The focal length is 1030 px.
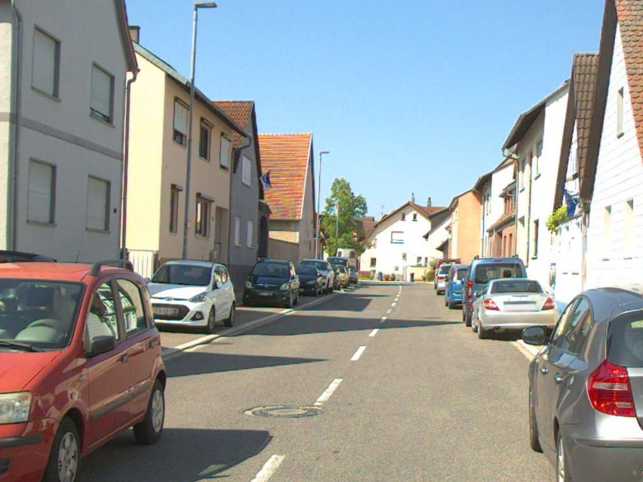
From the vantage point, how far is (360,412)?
36.2 feet

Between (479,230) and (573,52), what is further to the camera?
(479,230)

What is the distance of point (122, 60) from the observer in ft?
96.5

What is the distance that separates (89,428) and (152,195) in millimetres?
27366

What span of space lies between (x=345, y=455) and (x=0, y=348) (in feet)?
9.46

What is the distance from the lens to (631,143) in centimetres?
2131

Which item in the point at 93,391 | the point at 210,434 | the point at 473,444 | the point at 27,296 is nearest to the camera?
the point at 93,391

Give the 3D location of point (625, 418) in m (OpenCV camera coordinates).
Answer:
(1.80, 1.00, 5.96)

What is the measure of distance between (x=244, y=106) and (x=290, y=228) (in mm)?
25377

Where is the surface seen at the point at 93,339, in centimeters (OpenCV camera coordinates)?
(-185, 76, 854)

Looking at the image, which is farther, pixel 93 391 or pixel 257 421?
pixel 257 421

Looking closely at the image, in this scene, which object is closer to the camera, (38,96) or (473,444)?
(473,444)

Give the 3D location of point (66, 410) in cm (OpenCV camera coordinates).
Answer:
(-170, 109, 705)

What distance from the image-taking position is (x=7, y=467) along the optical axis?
6887 mm

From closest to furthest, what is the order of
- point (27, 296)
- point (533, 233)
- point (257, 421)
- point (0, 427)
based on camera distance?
1. point (0, 427)
2. point (27, 296)
3. point (257, 421)
4. point (533, 233)

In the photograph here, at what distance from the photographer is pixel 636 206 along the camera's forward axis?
67.7ft

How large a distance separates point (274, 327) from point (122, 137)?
731 centimetres

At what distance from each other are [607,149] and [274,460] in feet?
58.3

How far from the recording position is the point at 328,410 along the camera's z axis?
11.3 metres

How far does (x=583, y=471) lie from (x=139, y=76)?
1202 inches

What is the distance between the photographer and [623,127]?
22.7 meters

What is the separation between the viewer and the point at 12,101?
21741 millimetres

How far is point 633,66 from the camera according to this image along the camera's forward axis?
20553mm
